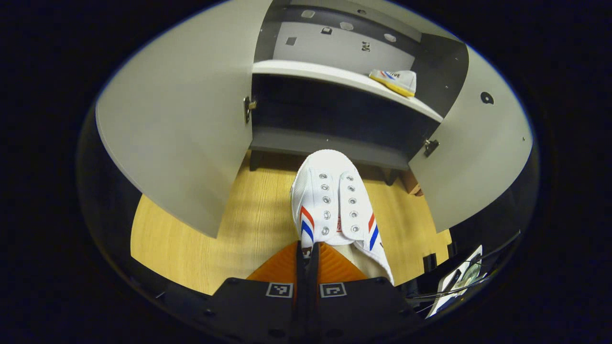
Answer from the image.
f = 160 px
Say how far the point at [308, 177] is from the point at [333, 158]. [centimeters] 4.6
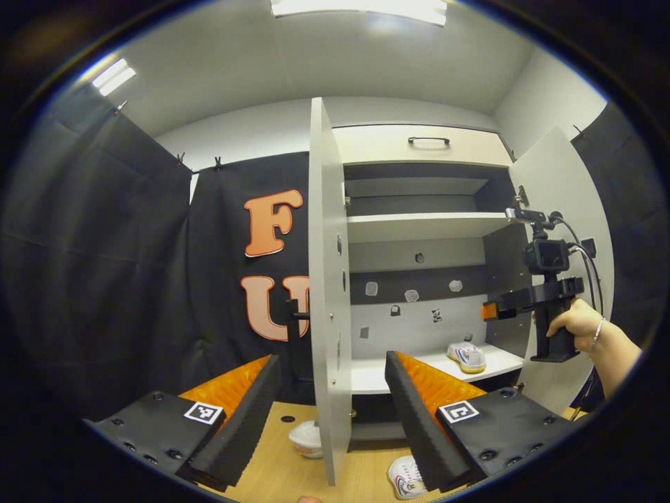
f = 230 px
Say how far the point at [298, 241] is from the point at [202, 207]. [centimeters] 58.1
